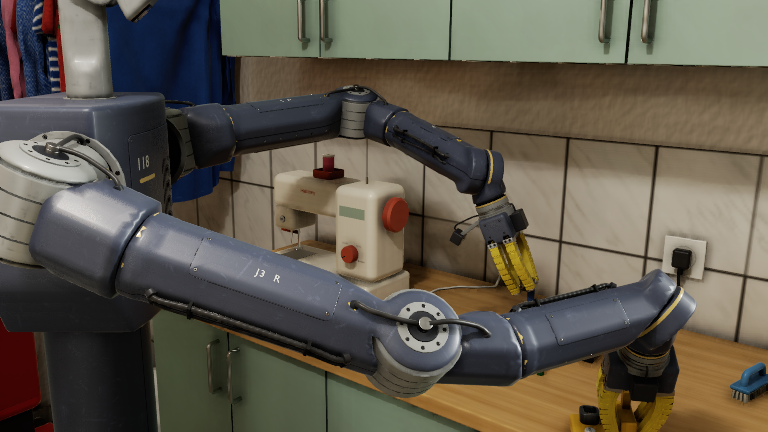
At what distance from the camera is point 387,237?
1555 mm

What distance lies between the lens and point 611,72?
1.490 meters

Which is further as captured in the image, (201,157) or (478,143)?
(478,143)

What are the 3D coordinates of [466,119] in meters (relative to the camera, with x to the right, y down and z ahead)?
(0.209, -0.244, 1.737)

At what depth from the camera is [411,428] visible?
1245 millimetres

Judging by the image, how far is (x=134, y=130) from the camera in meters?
0.900

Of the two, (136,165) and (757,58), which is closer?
(136,165)

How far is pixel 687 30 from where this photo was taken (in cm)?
107.8

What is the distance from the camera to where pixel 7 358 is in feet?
7.521

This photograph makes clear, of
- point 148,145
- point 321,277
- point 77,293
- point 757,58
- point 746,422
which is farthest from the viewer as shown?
point 746,422

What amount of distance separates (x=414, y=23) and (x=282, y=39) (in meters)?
0.386

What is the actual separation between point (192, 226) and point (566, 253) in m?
1.087

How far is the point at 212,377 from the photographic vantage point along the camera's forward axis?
5.139 feet

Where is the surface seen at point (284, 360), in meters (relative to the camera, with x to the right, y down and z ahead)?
(-0.208, 0.302, 1.434)

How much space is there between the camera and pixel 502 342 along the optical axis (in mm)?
767

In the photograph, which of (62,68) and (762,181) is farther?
(62,68)

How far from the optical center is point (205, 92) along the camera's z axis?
206.4 cm

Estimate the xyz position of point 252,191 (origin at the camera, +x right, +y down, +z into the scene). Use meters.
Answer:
(-0.440, -0.082, 2.294)

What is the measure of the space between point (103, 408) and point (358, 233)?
687mm

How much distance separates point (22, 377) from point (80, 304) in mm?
1736

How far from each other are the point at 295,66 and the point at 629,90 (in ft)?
3.323

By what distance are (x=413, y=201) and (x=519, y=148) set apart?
35.7 cm

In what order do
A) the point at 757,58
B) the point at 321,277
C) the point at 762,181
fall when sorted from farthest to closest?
the point at 762,181 → the point at 757,58 → the point at 321,277
